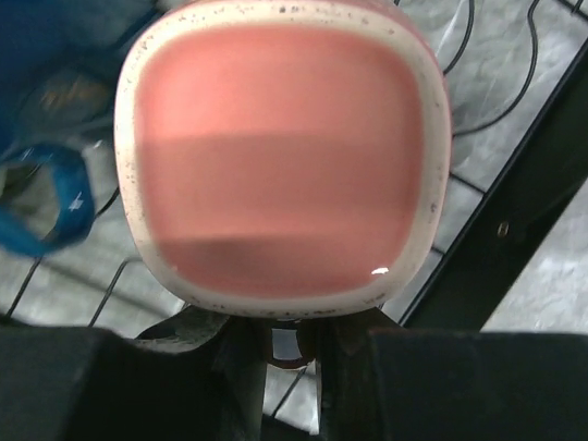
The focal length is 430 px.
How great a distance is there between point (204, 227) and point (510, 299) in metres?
0.229

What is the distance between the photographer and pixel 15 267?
20.9cm

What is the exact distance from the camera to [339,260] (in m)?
0.077

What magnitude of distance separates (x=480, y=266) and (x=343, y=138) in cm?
14.2

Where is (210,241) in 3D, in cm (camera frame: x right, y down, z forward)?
(-1.5, 0.4, 7.7)

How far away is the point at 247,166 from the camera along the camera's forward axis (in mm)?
73

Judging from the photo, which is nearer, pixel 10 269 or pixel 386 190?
pixel 386 190

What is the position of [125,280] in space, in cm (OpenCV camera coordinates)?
(-8.4, 3.0, 21.7)

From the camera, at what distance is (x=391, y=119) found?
0.070 m

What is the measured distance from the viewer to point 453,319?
189 millimetres

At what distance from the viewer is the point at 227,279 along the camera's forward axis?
79 mm

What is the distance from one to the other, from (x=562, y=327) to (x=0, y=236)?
0.288m

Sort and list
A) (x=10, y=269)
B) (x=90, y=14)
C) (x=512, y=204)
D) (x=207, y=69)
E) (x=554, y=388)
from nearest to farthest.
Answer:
(x=554, y=388) < (x=207, y=69) < (x=90, y=14) < (x=512, y=204) < (x=10, y=269)

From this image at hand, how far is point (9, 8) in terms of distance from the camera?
8.9 centimetres

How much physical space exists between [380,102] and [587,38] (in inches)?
8.02

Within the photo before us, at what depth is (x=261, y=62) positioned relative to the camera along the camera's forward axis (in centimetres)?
6.7

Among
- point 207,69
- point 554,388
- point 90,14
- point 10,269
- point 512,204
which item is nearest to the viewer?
point 554,388

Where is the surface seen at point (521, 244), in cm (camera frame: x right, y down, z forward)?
(9.1, 1.0, 16.8)

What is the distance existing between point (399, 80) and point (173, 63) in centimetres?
3.7

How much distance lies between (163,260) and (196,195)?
1.4cm

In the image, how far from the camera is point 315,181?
73 millimetres

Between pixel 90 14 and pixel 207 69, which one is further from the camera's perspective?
pixel 90 14
